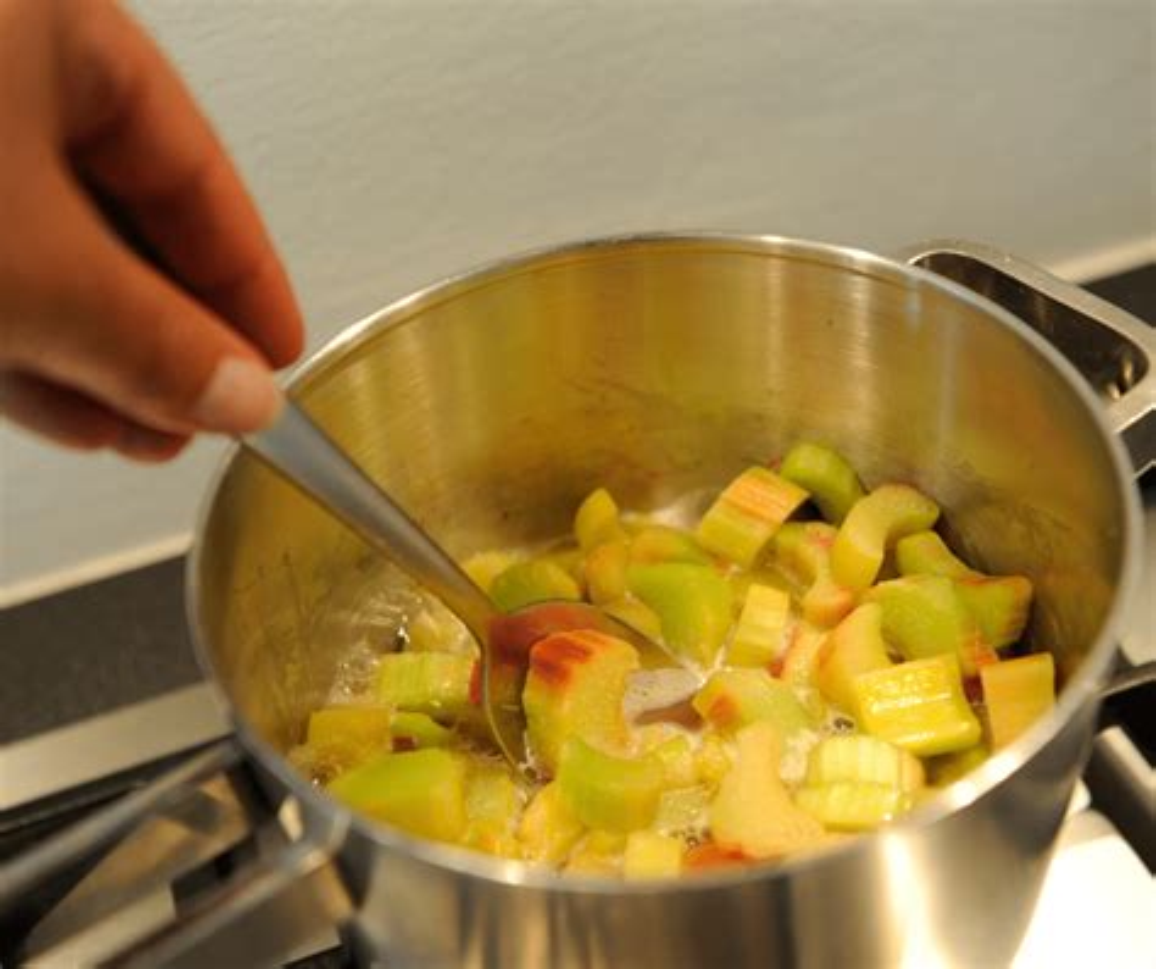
Seen from the camera, the saucepan rim lies at a depth of 0.449 m.
The actual length of the saucepan rim is close to 0.195 m.
